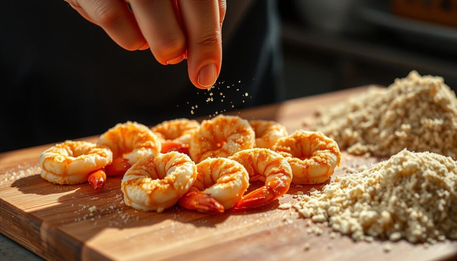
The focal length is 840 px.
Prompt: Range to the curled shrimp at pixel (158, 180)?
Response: About 50.8 cm

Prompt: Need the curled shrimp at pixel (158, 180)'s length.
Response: About 4.8 cm

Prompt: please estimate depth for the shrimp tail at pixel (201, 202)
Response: About 49.8 cm

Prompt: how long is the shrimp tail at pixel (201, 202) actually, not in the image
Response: About 2.6 cm

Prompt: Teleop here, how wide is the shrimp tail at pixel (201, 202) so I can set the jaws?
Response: About 1.1 cm

